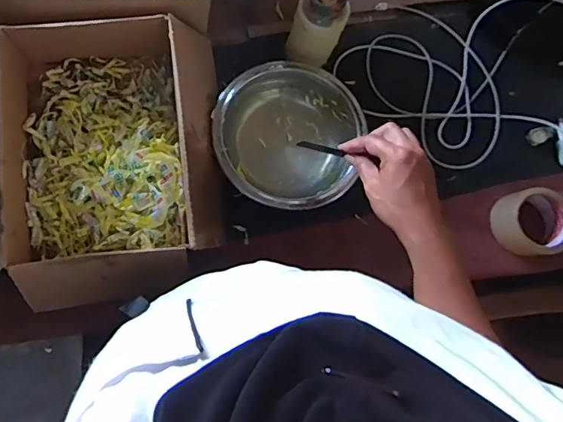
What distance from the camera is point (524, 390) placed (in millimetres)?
296

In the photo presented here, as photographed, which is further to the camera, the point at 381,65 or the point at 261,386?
the point at 381,65

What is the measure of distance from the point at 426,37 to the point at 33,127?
674 millimetres

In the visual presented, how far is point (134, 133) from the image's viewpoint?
706mm

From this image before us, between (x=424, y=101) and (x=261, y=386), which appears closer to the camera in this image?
(x=261, y=386)

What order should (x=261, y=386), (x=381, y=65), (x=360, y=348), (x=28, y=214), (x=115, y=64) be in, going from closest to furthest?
(x=261, y=386), (x=360, y=348), (x=28, y=214), (x=115, y=64), (x=381, y=65)

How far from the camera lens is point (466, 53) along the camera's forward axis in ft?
2.864

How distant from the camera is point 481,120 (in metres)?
0.849

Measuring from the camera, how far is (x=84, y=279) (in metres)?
0.628

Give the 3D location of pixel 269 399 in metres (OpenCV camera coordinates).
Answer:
(-0.008, 0.093, 0.256)

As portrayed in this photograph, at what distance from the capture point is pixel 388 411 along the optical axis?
10.33 inches

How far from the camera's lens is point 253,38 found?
0.803m

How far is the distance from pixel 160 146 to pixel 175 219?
111 millimetres

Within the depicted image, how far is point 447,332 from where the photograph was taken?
329 millimetres

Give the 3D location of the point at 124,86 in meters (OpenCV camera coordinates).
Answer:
(-0.253, -0.200, 0.738)

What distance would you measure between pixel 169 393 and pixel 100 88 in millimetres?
599

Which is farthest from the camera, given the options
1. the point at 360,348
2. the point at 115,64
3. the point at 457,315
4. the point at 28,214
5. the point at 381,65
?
the point at 381,65

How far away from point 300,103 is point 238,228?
220 mm

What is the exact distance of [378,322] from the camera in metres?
0.328

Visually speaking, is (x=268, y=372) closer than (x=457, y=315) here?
Yes

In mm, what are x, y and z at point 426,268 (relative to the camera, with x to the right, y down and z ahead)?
(136, 54, 517)

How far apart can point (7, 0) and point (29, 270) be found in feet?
1.267

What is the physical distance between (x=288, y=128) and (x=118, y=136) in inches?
10.57
